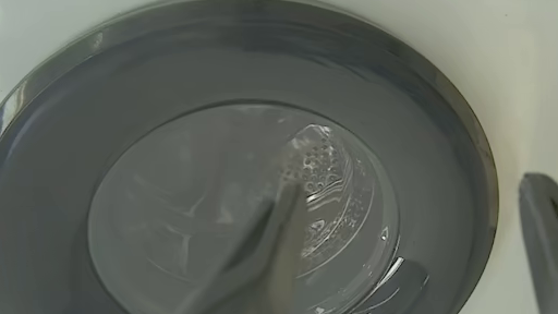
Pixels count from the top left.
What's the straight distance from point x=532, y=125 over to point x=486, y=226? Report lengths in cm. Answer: roughly 11.1 centimeters
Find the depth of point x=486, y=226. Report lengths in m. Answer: 0.512 meters or so.
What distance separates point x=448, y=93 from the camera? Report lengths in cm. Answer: 43.8 centimeters from the camera.
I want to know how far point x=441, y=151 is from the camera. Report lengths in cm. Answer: Approximately 47.2 centimeters.
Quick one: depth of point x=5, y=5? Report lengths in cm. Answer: Somewhere near 43.1 centimeters.
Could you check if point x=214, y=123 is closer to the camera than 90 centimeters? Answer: yes
